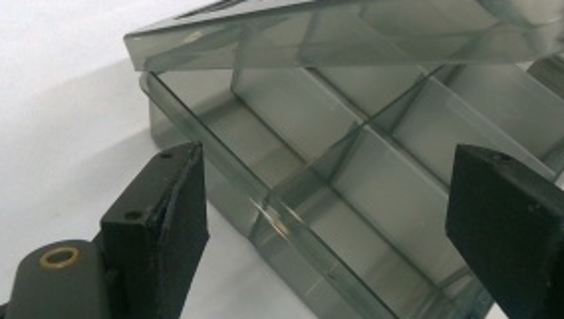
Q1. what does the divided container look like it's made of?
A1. see-through grey plastic

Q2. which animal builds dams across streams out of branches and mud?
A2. a beaver

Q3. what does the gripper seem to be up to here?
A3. it seems to be opening or closing the container's lid, though it's hard to tell which.

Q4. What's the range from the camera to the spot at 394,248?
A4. Roughly 17.7 cm from the viewpoint.

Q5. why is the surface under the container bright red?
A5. it isn't red, the surface is white.

